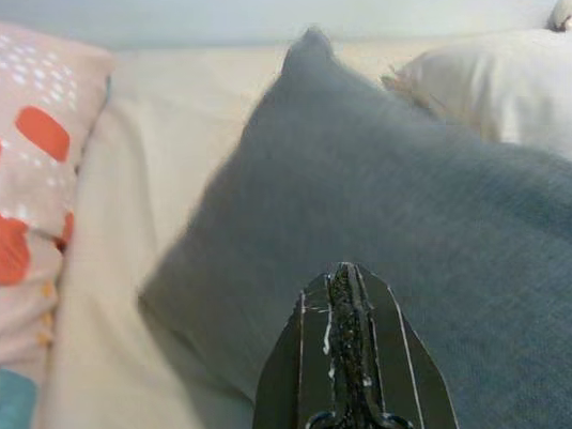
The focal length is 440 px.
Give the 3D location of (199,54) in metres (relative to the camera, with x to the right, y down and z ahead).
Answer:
(-0.157, -0.290, 0.780)

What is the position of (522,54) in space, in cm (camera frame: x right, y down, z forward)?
(27.6, -18.8, 51.0)

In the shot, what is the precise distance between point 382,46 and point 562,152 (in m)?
0.521

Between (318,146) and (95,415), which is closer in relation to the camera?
(318,146)

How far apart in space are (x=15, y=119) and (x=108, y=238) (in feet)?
0.470

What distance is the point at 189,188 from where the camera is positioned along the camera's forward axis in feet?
1.651

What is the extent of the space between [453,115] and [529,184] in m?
0.397

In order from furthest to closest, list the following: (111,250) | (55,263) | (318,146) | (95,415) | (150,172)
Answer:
1. (150,172)
2. (111,250)
3. (55,263)
4. (95,415)
5. (318,146)

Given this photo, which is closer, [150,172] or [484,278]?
[484,278]

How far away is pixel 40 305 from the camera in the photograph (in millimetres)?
337

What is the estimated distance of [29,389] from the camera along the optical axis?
304 millimetres

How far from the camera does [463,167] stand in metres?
0.207

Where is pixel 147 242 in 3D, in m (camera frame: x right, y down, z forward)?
(-0.143, 0.029, 0.444)

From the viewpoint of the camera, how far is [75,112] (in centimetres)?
50.3

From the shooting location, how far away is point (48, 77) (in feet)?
1.615

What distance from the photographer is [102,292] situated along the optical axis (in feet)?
1.309

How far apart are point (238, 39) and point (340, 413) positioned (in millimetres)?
850

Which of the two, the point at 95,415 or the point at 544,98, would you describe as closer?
the point at 95,415

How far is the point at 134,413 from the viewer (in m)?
0.327

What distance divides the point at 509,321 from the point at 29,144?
41.6 cm

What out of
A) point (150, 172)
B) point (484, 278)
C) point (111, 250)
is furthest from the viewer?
point (150, 172)

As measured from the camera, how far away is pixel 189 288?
1.054 ft

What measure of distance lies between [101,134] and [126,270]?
0.790 feet
